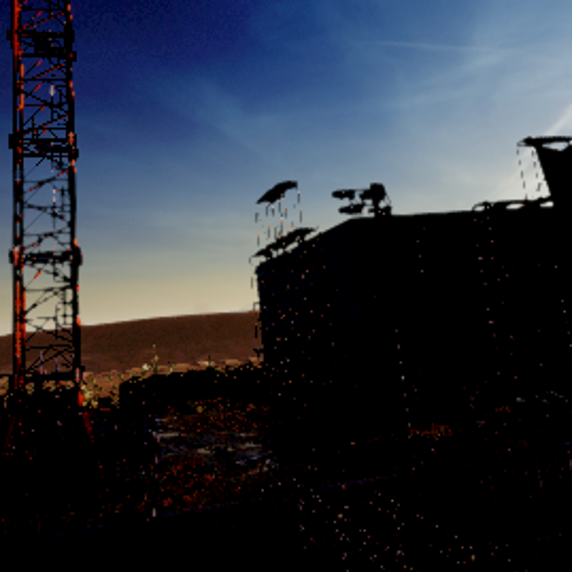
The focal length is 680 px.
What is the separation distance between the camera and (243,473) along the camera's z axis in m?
31.0

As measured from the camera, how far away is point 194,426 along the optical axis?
1831 inches

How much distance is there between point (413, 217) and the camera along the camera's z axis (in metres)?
42.0

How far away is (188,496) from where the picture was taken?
88.6 ft

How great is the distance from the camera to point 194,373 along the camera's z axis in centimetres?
6580

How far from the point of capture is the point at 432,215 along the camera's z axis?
42.3 m
